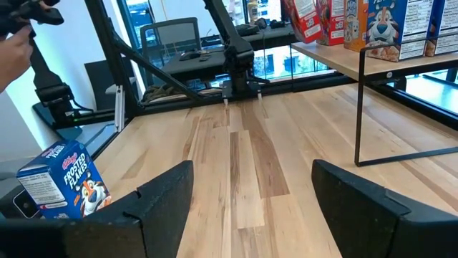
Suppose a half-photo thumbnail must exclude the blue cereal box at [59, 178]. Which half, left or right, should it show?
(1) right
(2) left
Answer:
(1)
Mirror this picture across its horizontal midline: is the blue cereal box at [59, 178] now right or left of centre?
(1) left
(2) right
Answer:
(1)
